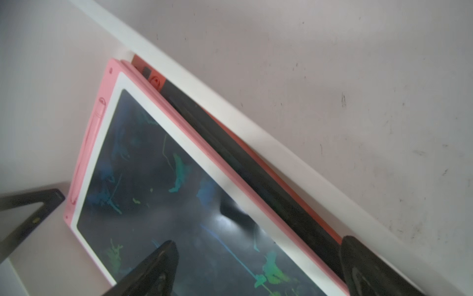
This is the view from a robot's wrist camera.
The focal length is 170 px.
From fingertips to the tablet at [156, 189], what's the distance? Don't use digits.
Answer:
Eight centimetres.
